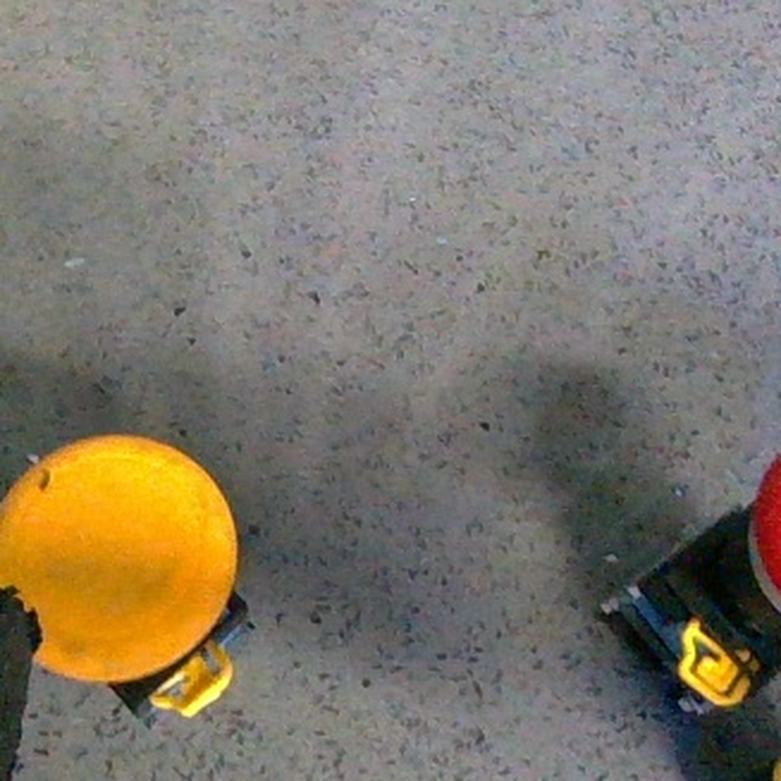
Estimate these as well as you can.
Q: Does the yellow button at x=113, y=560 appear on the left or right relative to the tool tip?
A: The side of the gripper that the yellow button at x=113, y=560 is on is the left.
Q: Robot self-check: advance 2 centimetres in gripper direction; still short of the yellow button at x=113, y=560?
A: Yep
